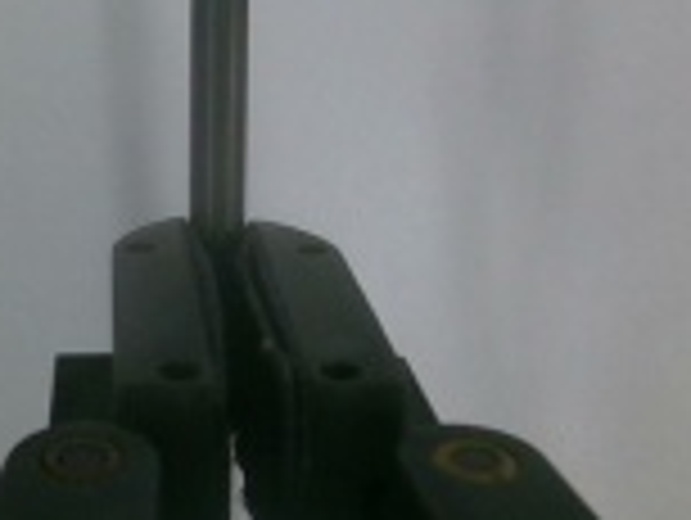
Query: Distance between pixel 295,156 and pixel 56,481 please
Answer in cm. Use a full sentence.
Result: The actual distance between pixel 295,156 and pixel 56,481 is close to 11.7 cm.
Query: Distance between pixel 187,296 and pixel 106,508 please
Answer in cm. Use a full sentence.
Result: The actual distance between pixel 187,296 and pixel 106,508 is close to 3.0 cm.
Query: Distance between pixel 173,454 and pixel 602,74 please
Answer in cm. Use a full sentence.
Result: The actual distance between pixel 173,454 and pixel 602,74 is close to 12.8 cm.
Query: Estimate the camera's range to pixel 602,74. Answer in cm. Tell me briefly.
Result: The image puts pixel 602,74 at a depth of 18.1 cm.
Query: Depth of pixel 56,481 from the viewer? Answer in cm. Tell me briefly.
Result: Pixel 56,481 appears at a camera distance of 6.6 cm.
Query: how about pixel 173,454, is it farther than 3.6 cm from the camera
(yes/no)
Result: yes
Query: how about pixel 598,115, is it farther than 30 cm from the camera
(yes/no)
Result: no
